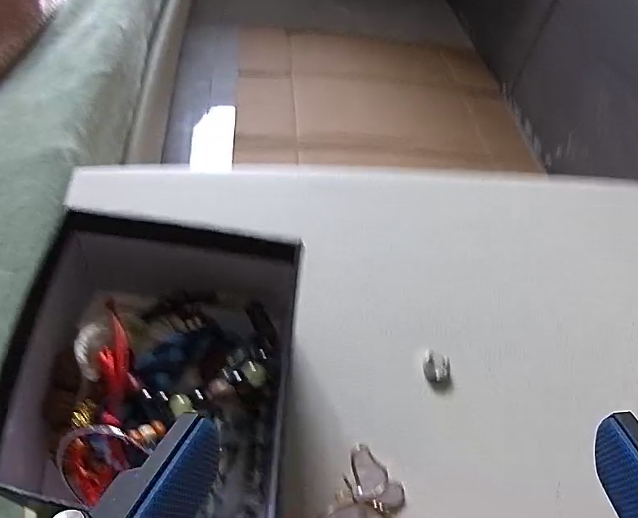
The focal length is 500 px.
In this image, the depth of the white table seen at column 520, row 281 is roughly 0.276 metres.
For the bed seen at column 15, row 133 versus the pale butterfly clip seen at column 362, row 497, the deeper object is the bed.
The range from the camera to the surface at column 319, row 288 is 0.257 metres.
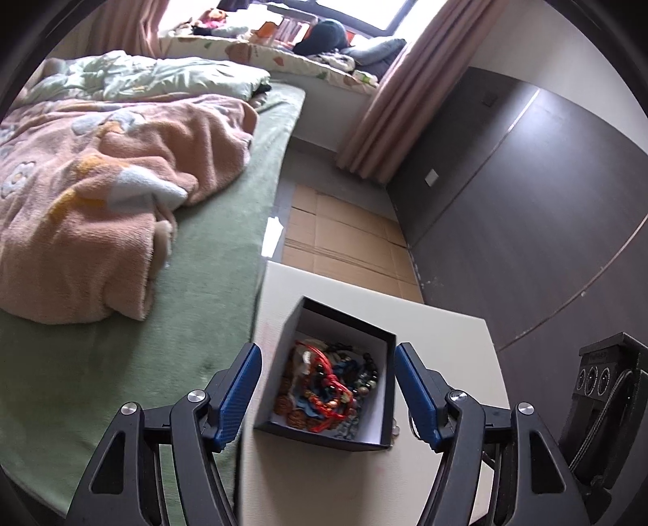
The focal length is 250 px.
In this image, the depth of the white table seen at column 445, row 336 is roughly 0.362 metres.
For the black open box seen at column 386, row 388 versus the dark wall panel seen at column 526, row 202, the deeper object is the dark wall panel.
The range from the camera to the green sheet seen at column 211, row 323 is 0.226 metres.
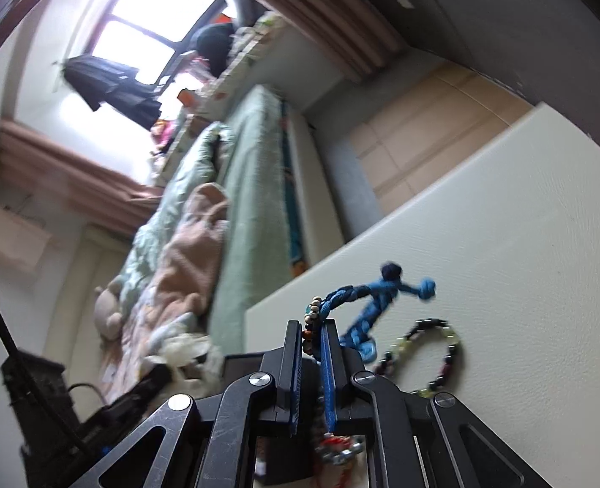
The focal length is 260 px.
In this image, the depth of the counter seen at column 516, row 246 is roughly 0.131 metres.
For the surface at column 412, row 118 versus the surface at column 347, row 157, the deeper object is the surface at column 347, row 157.
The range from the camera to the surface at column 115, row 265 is 1.970 metres.
